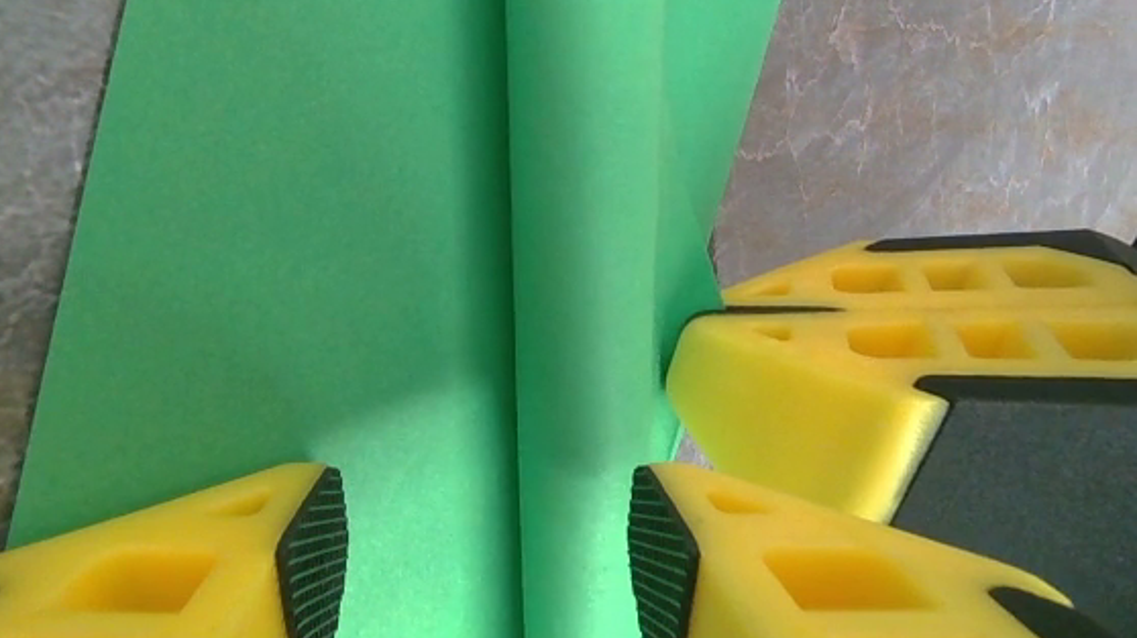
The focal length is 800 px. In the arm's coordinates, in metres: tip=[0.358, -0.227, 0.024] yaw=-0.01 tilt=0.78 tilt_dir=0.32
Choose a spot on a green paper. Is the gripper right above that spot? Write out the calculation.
Green paper: at (288, 286)
Where the gripper would land: (422, 459)
Error right in the picture ≈ -0.016 m
Error up in the picture ≈ 0.028 m
Picture right, in the arm's axes = (cos(yaw), sin(yaw)) = (cos(-0.01), sin(-0.01)) = (1.000, -0.010)
Picture up, in the arm's axes = (-sin(yaw), cos(yaw)) = (0.010, 1.000)
Move = error right × picture right + error up × picture up = -0.016 × (1.000, -0.010) + 0.028 × (0.010, 1.000) = (-0.016, 0.028) m
New position = tip + move = (0.358, -0.227) + (-0.016, 0.028) = (0.342, -0.199) m
Length of the move = √((-0.016)² + 0.028²) = 0.032 m
Lined up (within 0.02 m)? 0.032 ≥ 0.02, so no
